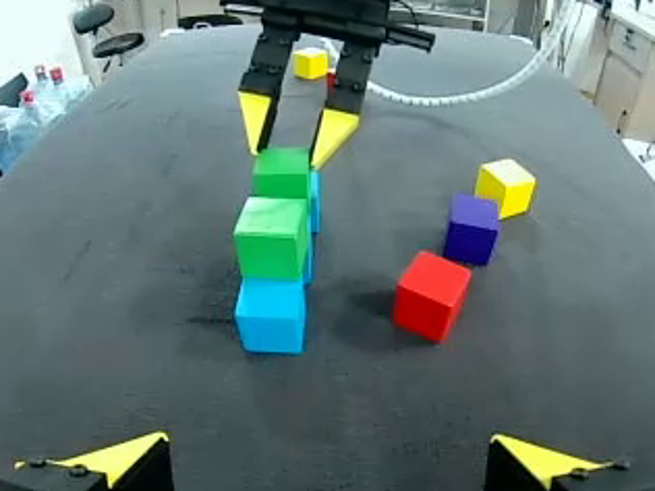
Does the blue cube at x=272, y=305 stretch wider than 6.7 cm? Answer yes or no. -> no
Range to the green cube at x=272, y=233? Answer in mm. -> 197 mm
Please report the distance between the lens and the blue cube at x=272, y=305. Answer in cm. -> 20.5 cm
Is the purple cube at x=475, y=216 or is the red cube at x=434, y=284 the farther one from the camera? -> the purple cube
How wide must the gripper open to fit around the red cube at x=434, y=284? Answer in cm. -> 3.3 cm
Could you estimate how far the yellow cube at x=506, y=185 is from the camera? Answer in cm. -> 27.5 cm
